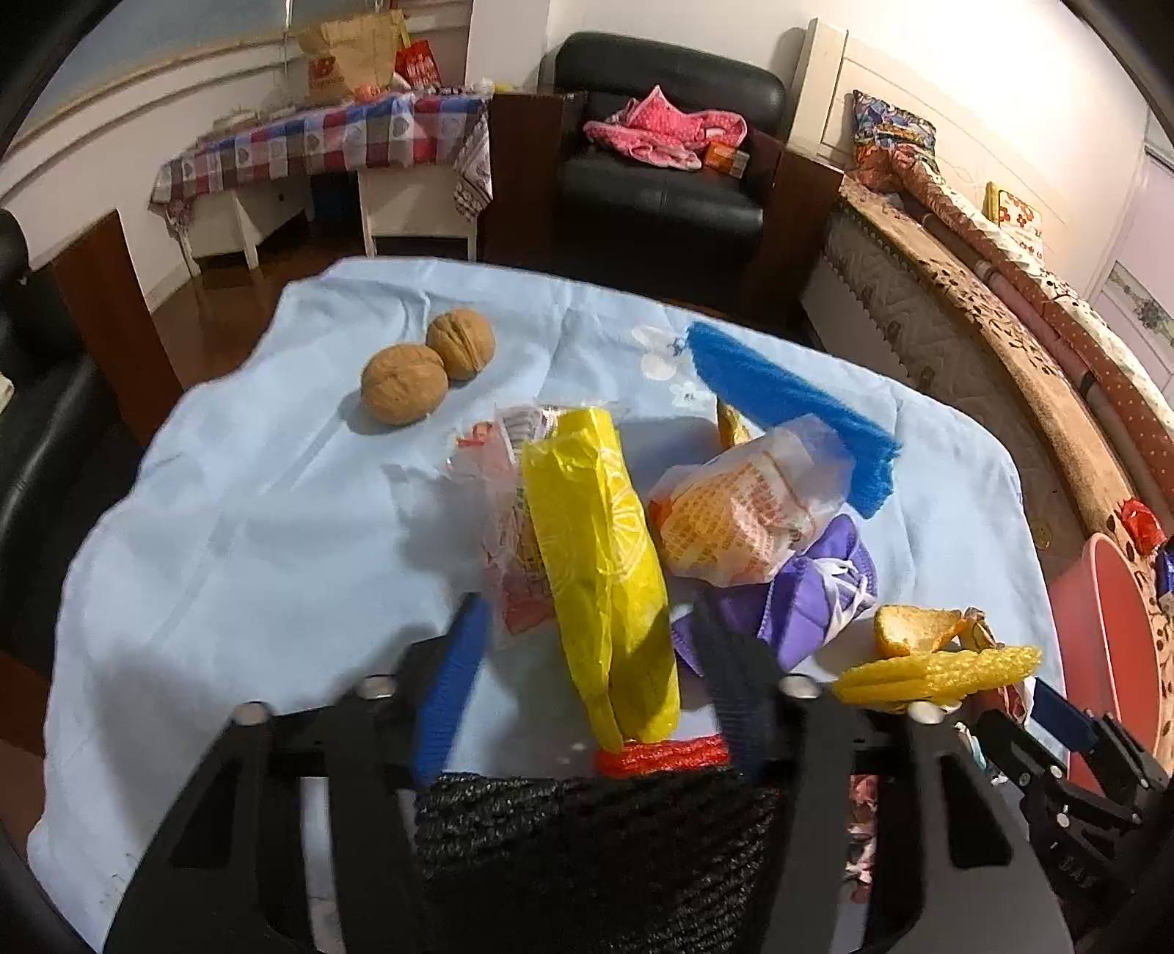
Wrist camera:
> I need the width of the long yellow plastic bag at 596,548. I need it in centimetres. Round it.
3 cm
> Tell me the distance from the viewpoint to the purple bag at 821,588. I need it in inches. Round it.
6 in
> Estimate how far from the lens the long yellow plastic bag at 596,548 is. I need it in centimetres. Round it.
11 cm
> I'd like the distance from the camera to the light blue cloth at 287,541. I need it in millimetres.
145 mm
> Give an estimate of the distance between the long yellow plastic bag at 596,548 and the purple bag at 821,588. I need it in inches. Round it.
3 in
